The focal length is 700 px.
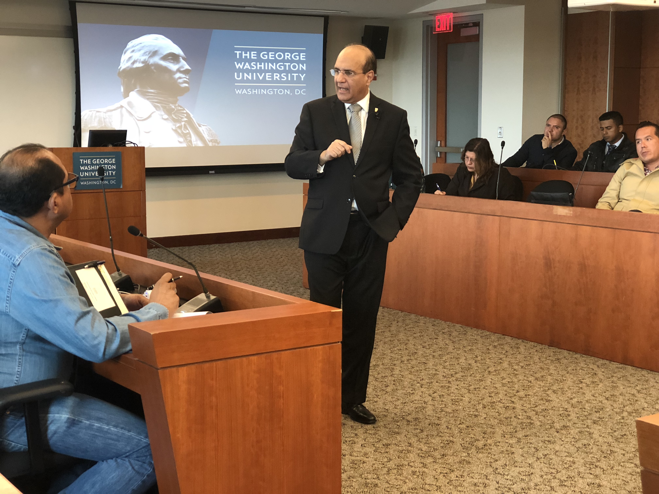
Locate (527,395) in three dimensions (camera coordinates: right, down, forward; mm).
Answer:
(1002, 751, 3559)

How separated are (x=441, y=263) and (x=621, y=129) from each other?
336cm

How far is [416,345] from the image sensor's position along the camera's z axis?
441 centimetres

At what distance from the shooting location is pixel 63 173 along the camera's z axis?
1.97 metres

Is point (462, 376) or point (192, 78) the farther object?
point (192, 78)

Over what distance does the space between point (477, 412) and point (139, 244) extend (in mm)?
4221

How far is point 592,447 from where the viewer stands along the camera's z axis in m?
2.95

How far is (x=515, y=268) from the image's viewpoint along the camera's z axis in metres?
4.47

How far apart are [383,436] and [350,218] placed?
0.96m

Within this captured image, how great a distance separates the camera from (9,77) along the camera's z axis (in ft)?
23.6

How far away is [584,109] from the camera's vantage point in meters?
8.03

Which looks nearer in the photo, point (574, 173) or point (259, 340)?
point (259, 340)

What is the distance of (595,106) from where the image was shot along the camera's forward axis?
26.0ft

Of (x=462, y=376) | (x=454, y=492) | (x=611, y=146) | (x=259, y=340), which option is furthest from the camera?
(x=611, y=146)

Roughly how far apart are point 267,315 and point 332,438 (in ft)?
1.36

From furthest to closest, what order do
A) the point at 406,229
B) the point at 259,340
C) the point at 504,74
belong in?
the point at 504,74
the point at 406,229
the point at 259,340

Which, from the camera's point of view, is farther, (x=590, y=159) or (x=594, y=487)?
(x=590, y=159)

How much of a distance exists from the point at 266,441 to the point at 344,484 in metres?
0.90

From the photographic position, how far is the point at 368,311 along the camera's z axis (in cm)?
312

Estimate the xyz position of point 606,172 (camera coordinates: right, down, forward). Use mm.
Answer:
(2489, -670, 6328)

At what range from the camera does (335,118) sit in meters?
3.04

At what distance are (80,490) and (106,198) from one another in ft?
16.9

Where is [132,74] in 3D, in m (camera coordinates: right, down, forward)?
(-2.18, -1.91, 7.80)
